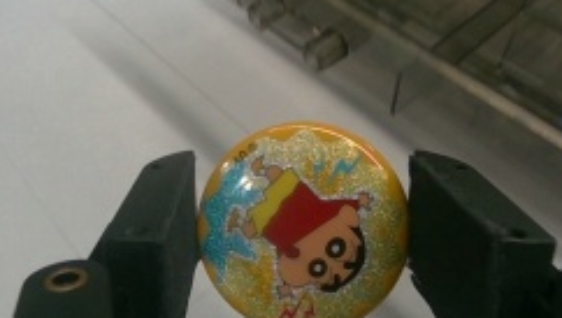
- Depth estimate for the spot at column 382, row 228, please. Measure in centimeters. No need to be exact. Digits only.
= 9
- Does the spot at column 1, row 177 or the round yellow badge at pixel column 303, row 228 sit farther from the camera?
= spot at column 1, row 177
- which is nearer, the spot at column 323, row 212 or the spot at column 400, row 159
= spot at column 323, row 212
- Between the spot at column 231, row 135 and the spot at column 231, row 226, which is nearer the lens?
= spot at column 231, row 226
